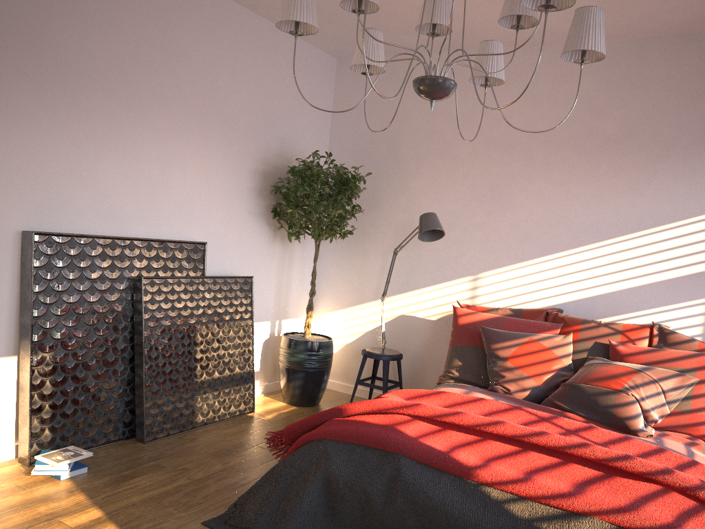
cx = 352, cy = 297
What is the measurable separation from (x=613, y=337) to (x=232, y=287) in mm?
2604

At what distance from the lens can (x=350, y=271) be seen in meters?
5.36

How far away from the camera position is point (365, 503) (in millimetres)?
2593

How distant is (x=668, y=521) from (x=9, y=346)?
3156mm

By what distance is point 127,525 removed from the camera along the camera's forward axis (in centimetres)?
272

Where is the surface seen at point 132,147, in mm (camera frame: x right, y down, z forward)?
(-1331, -909, 3690)

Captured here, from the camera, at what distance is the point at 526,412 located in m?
2.95

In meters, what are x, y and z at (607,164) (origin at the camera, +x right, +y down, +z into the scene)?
(1.78, -0.93, 4.25)

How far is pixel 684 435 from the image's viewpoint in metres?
3.29

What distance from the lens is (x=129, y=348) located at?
3.73 m

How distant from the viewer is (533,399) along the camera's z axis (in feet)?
12.0

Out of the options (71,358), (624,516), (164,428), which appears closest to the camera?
(624,516)

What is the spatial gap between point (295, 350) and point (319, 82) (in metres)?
2.29

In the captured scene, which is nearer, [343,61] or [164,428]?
[164,428]

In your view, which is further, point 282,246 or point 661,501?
point 282,246

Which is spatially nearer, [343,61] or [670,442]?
[670,442]

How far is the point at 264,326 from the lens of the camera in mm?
5021

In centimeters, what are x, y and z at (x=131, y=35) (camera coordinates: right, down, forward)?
(-130, -154, 357)

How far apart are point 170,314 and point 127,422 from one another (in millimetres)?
712

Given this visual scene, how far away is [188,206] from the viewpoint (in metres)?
4.13

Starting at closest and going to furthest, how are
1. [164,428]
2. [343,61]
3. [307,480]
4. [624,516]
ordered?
[624,516]
[307,480]
[164,428]
[343,61]

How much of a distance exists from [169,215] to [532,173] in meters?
2.62

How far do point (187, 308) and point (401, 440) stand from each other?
1.93 metres
